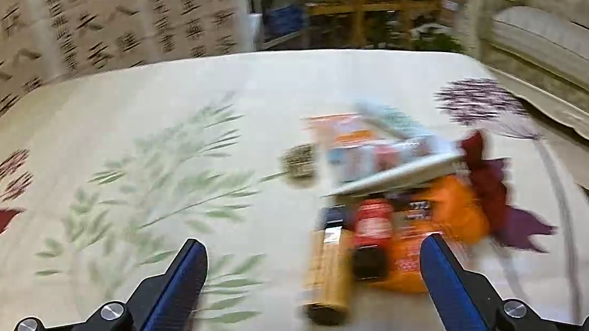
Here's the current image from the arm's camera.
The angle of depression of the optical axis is 42 deg.
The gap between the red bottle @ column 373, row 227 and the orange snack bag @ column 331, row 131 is 5.8 cm.
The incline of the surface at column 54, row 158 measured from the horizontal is 0 deg.
